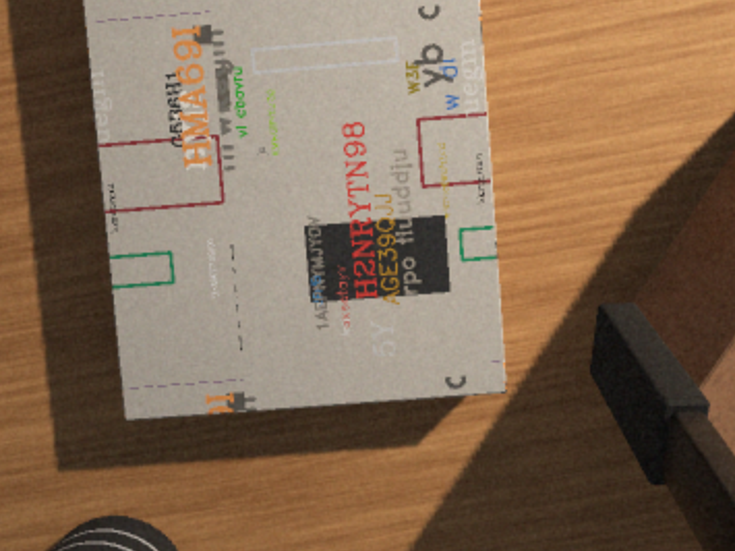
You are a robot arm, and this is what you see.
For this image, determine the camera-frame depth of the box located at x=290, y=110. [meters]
Roughly 0.293 m.
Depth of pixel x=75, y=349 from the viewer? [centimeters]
Roughly 34.3 cm.
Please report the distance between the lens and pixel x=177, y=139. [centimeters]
Roughly 29.5 cm.
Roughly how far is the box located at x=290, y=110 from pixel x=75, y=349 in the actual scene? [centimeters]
Roughly 15.0 cm.
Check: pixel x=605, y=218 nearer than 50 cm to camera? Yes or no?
Yes.
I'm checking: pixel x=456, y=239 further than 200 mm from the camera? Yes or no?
Yes.
